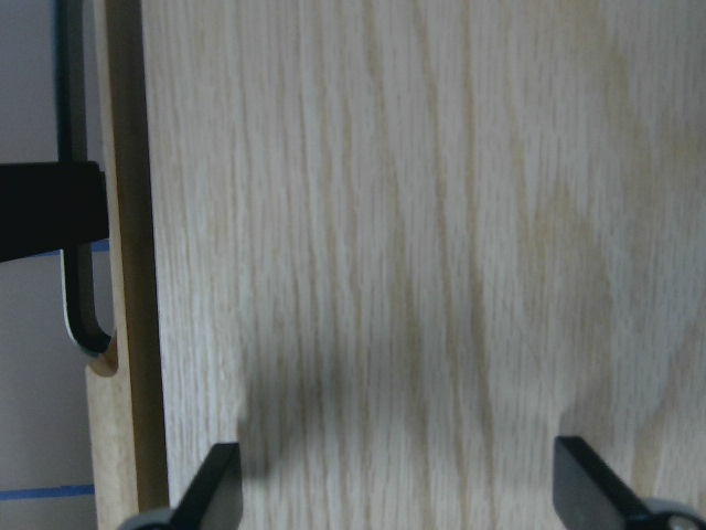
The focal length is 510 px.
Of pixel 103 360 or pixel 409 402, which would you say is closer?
pixel 409 402

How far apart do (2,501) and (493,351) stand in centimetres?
55.7

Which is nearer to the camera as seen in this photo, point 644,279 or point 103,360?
point 644,279

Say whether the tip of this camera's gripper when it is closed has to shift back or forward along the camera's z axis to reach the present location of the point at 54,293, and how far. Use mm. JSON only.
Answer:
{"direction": "forward", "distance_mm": 315}

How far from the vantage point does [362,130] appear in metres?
0.147

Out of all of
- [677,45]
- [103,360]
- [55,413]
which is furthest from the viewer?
[55,413]

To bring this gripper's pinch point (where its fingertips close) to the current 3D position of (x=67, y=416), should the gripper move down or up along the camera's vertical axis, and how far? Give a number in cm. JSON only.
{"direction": "down", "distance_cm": 8.5}

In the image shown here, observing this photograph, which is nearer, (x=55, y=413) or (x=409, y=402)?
(x=409, y=402)

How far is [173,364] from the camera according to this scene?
0.525 ft

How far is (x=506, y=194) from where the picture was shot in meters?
0.145

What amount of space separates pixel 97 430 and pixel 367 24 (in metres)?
0.161

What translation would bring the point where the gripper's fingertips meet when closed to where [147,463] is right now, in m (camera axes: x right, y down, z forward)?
(-0.083, 0.009, 0.014)

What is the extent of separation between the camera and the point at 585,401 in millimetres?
149

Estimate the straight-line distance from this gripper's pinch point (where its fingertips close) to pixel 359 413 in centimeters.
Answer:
1.7

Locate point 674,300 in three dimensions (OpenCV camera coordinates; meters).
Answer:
(0.090, 0.009, 0.143)

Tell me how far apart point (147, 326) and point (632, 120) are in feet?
0.529

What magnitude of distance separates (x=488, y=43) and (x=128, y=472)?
6.94 inches

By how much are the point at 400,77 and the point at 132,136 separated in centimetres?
9.1

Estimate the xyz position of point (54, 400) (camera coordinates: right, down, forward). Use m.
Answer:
(-0.285, 0.127, 0.486)

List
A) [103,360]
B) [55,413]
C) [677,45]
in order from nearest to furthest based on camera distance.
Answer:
[677,45]
[103,360]
[55,413]

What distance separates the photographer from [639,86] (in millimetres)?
138

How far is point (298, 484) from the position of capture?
160 mm

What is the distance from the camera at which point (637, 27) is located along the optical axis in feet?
0.448

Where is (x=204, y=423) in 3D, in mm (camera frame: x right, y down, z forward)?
(-47, 49, 161)

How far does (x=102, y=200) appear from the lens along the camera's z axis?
180 mm

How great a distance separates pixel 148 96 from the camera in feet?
0.500
